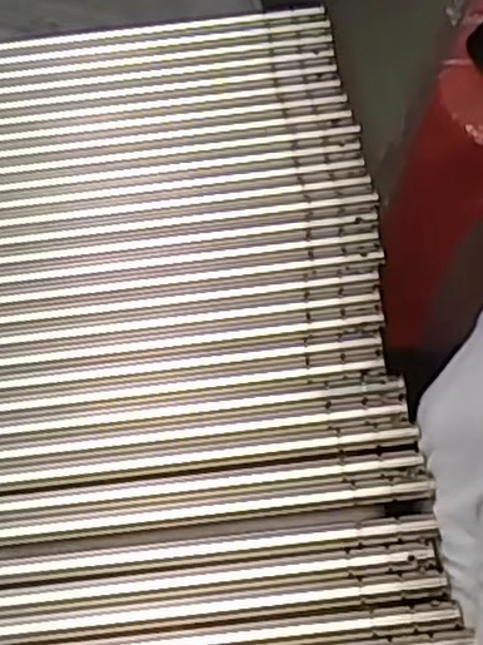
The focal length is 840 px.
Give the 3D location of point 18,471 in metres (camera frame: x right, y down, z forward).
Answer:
(-0.070, 0.047, 0.266)

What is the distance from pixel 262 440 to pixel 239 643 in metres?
0.060

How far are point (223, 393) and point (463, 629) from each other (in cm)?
10.0

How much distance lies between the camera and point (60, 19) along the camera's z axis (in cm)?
35.5

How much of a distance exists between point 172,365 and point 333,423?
0.056 meters

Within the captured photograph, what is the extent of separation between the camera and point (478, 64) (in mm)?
658

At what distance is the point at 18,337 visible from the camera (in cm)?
28.7

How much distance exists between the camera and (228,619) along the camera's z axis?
0.789ft

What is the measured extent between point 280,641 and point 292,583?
0.64 inches

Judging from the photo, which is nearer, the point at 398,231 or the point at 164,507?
the point at 164,507

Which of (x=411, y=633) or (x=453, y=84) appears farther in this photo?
(x=453, y=84)

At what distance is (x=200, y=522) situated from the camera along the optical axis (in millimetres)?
254

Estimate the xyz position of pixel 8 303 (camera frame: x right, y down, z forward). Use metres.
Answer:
(-0.080, -0.006, 0.292)

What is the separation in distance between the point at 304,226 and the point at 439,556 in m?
0.121

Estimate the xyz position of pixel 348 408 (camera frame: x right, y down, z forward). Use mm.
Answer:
(34, 27, 264)

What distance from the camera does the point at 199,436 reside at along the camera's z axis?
0.872ft

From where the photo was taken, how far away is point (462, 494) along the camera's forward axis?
9.08 inches

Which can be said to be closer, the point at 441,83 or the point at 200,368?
the point at 200,368

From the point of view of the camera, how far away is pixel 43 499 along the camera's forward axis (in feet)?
0.858

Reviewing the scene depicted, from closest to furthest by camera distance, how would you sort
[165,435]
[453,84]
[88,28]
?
1. [165,435]
2. [88,28]
3. [453,84]

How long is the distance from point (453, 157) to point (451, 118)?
31 millimetres

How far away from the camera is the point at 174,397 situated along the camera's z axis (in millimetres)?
272

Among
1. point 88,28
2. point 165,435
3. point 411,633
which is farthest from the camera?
point 88,28
